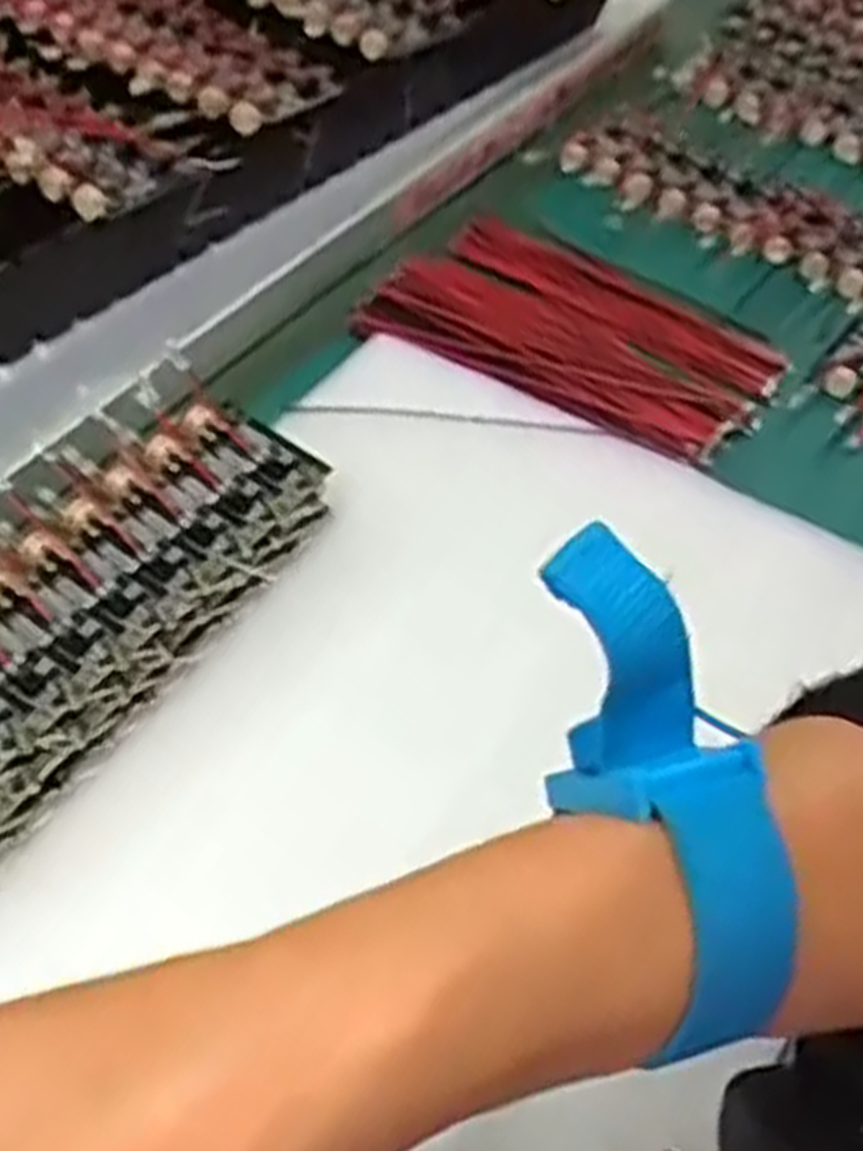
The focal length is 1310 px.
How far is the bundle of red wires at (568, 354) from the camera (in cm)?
46.4
